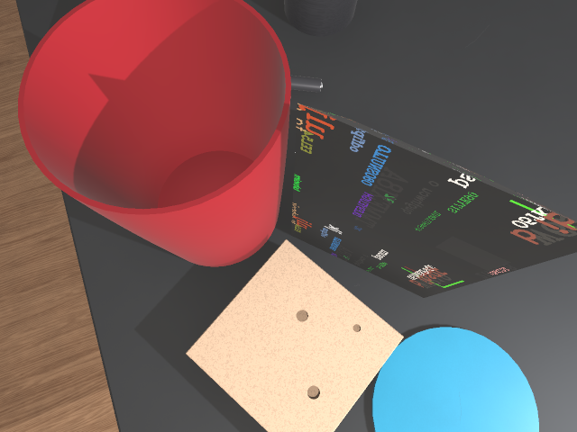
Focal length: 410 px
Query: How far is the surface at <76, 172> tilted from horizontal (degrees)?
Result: About 88 degrees
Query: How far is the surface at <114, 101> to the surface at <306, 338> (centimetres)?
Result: About 16.9 cm
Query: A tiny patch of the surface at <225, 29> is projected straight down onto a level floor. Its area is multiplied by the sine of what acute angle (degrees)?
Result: About 1 degree
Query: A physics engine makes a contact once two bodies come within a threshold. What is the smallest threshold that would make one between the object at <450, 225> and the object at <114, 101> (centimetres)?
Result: About 0.6 cm
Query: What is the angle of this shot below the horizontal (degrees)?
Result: About 73 degrees
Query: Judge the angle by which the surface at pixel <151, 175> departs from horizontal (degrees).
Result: About 86 degrees
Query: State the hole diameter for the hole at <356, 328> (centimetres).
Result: About 0.5 cm
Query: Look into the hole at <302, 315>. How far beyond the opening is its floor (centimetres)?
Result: About 1.1 cm
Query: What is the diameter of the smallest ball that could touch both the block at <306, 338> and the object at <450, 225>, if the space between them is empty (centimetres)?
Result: About 1.0 cm
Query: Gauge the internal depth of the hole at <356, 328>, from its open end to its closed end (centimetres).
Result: About 0.4 cm
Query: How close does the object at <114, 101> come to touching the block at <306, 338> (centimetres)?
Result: About 1.2 cm
